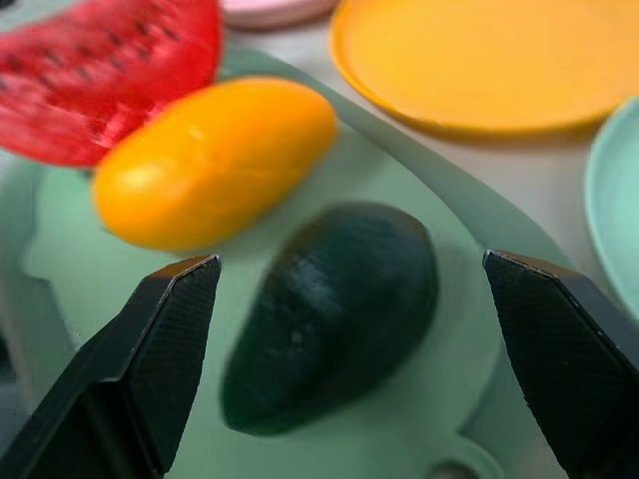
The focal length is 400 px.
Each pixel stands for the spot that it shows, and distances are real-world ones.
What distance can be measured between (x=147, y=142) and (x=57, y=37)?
99 millimetres

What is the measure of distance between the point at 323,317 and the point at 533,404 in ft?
0.170

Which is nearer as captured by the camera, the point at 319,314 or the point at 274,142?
the point at 319,314

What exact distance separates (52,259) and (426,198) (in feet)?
0.621

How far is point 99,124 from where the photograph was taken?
207 millimetres

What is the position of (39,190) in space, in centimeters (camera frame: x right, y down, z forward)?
(-16.5, -3.0, 23.6)

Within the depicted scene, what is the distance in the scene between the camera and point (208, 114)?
0.154m

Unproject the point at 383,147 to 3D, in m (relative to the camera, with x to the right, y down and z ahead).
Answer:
(0.036, -0.047, 0.200)

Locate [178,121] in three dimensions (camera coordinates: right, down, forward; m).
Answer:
(-0.053, -0.046, 0.154)

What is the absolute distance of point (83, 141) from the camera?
0.678 ft

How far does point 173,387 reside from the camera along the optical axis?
70 millimetres

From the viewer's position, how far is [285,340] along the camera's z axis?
0.357 feet

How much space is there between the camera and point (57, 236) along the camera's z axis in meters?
0.211

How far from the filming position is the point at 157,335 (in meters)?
0.064

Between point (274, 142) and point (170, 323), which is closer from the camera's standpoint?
point (170, 323)

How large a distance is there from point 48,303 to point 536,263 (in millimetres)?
204

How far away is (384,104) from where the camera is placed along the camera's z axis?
0.210 metres

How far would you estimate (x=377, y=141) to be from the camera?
0.204 metres

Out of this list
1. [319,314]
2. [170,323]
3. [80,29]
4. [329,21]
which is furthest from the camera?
[329,21]

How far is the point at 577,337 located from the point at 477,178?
125 mm

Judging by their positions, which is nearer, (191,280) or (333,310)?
(191,280)

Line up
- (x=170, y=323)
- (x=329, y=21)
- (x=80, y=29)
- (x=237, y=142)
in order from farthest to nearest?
(x=329, y=21), (x=80, y=29), (x=237, y=142), (x=170, y=323)
